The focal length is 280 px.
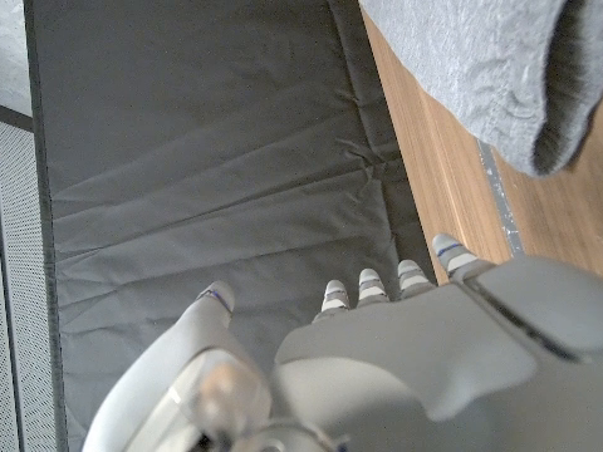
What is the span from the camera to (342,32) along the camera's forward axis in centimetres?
53.7

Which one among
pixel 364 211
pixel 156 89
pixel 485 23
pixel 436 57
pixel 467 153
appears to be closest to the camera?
pixel 485 23

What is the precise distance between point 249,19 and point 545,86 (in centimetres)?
59.2

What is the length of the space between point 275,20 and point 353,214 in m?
0.384

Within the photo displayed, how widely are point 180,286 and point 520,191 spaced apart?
0.535 meters

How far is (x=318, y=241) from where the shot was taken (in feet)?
1.661

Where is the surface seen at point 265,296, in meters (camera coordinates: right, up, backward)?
(-0.068, -0.122, -0.510)

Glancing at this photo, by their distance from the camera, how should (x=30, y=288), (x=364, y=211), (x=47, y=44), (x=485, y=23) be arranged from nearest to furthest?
(x=485, y=23)
(x=364, y=211)
(x=47, y=44)
(x=30, y=288)

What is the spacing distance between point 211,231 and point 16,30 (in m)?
1.119

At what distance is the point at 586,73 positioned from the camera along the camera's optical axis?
0.125 meters

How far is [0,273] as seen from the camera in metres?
1.024

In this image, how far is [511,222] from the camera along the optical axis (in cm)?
21.6

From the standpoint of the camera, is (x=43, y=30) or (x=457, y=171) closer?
(x=457, y=171)

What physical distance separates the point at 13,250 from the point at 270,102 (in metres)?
1.267

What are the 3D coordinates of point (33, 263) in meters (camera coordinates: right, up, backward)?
(-1.077, -0.137, -1.052)

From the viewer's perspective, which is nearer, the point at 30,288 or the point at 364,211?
the point at 364,211

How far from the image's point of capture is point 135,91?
617mm

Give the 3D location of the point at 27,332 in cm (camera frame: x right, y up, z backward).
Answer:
(-102.4, -36.4, -96.6)

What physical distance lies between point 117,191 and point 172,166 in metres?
0.144

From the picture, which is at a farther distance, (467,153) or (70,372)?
(70,372)

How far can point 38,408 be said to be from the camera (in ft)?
2.897

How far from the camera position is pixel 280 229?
20.38 inches

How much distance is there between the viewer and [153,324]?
0.540m
